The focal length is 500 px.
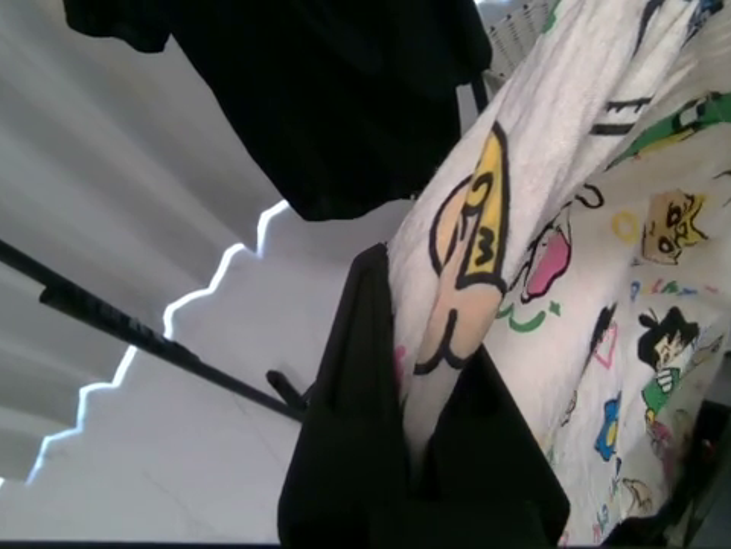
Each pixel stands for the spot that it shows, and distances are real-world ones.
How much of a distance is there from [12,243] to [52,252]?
0.283 ft

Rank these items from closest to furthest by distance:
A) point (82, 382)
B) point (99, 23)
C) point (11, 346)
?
1. point (99, 23)
2. point (11, 346)
3. point (82, 382)

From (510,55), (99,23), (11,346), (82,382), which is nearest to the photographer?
(99,23)

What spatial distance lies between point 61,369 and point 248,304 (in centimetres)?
53.4

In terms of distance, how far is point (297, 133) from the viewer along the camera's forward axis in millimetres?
782

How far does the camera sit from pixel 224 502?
115.9 centimetres

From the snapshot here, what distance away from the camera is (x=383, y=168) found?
32.81 inches

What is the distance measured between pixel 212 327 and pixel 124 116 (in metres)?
0.612

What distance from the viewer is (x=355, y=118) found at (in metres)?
0.732

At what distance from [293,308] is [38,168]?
26.87 inches

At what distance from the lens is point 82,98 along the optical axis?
1.017 meters

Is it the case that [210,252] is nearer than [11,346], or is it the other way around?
[11,346]

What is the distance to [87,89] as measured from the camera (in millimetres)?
1015

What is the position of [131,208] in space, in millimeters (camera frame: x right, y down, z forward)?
(-583, -165, 1213)

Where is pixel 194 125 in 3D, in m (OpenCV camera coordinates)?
(-0.425, -0.370, 1.213)

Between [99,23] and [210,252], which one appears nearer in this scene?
[99,23]

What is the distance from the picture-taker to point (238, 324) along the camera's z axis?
1.393 meters

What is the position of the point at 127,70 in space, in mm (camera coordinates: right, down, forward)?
(-516, -441, 1047)

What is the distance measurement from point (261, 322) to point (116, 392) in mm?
484

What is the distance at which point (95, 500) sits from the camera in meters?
1.268

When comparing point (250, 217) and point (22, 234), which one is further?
point (250, 217)

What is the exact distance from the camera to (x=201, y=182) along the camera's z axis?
1.304 metres

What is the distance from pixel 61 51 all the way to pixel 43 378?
0.840 meters
